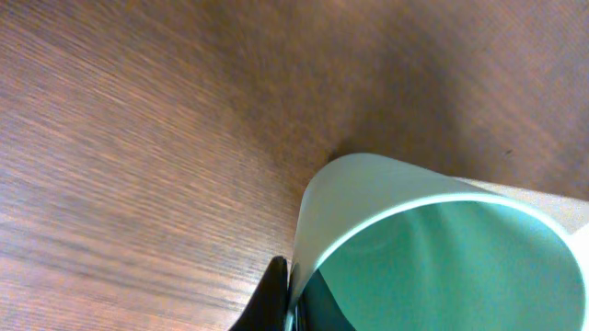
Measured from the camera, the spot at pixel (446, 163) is 0.18 metres away.
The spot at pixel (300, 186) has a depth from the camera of 0.16 metres.
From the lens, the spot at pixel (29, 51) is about 0.12 metres away.
